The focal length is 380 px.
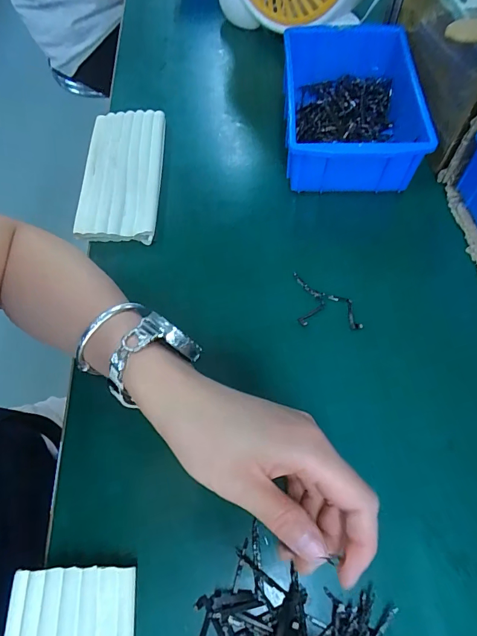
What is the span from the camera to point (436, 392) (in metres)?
0.316

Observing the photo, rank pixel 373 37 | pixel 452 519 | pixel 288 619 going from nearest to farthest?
pixel 288 619
pixel 452 519
pixel 373 37

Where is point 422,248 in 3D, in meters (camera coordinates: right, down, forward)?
(0.182, -0.068, 0.378)

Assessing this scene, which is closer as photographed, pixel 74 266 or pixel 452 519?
pixel 452 519

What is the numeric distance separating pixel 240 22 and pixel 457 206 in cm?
42.5

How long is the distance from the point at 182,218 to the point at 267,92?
0.213m

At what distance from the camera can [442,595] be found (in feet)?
0.837

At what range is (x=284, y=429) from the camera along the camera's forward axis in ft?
0.674

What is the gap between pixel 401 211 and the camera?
399 mm

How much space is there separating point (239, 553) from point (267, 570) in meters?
0.021

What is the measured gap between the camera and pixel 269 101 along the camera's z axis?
469 mm

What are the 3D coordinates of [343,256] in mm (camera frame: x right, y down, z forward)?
(103, -60, 375)

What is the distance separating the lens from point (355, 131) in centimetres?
42.1

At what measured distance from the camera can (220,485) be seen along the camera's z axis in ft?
0.668

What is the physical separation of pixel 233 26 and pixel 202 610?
697 millimetres

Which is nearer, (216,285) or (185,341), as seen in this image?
(185,341)

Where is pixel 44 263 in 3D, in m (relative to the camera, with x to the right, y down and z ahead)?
(-0.162, -0.046, 0.321)

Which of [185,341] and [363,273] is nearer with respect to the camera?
[185,341]

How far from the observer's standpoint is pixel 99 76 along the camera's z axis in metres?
0.988

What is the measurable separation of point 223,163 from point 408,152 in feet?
0.645

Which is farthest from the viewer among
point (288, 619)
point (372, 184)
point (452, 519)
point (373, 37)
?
point (373, 37)

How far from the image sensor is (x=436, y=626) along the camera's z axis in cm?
24.6

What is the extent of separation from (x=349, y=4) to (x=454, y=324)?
0.398 metres
